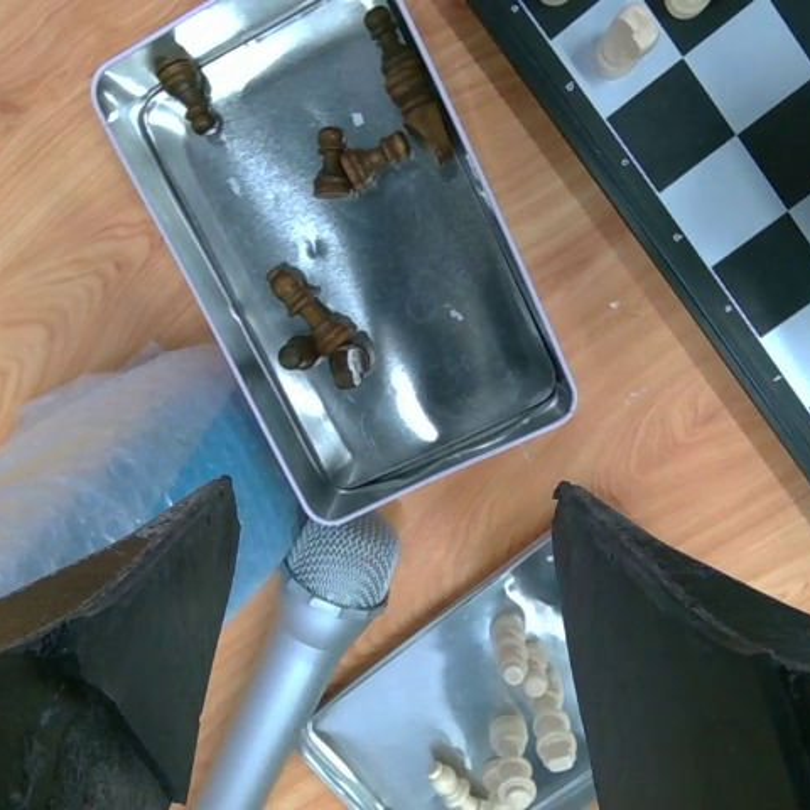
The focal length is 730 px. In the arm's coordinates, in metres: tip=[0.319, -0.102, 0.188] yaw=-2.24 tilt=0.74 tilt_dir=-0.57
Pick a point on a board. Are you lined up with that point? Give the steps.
Board: pixel (802, 139)
Where the gripper would land, going straight down: (432, 388)
Offset right in the image ≈ 0.139 m
Offset up in the image ≈ 0.101 m
Image right, in the arm's axes = (cos(yaw), sin(yaw)) = (cos(-2.24), sin(-2.24)) = (-0.620, -0.784)
Image up, in the arm's axes = (-sin(yaw), cos(yaw)) = (0.784, -0.620)
Move = offset right × image right + offset up × image up = 0.139 × (-0.620, -0.784) + 0.101 × (0.784, -0.620) = (-0.007, -0.172) m
Goal = tip + move = (0.319, -0.102) + (-0.007, -0.172) = (0.312, -0.274) m
Length of the move = √((-0.007)² + (-0.172)²) = 0.172 m
Lined up (within 0.02 m)? 0.172 ≥ 0.02, so no
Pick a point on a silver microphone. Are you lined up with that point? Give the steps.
Silver microphone: pixel (341, 564)
Where the gripper would land, going straight down: (432, 388)
Offset right in the image ≈ -0.033 m
Offset up in the image ≈ -0.067 m
Image right, in the arm's axes = (cos(yaw), sin(yaw)) = (cos(-2.24), sin(-2.24)) = (-0.620, -0.784)
Image up, in the arm's axes = (-sin(yaw), cos(yaw)) = (0.784, -0.620)
Move = offset right × image right + offset up × image up = -0.033 × (-0.620, -0.784) + (-0.067) × (0.784, -0.620) = (-0.032, 0.067) m
Goal = tip + move = (0.319, -0.102) + (-0.032, 0.067) = (0.287, -0.035) m
Length of the move = √((-0.032)² + 0.067²) = 0.074 m
Lined up (within 0.02 m)? 0.074 ≥ 0.02, so no
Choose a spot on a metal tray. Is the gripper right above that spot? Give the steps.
Metal tray: pixel (405, 252)
Where the gripper would land, going straight down: (432, 388)
Offset right in the image ≈ -0.012 m
Offset up in the image ≈ 0.058 m
Image right, in the arm's axes = (cos(yaw), sin(yaw)) = (cos(-2.24), sin(-2.24)) = (-0.620, -0.784)
Image up, in the arm's axes = (-sin(yaw), cos(yaw)) = (0.784, -0.620)
Move = offset right × image right + offset up × image up = -0.012 × (-0.620, -0.784) + 0.058 × (0.784, -0.620) = (0.053, -0.027) m
Goal = tip + move = (0.319, -0.102) + (0.053, -0.027) = (0.372, -0.129) m
Length of the move = √(0.053² + (-0.027)²) = 0.059 m
Lined up (within 0.02 m)? 0.059 ≥ 0.02, so no
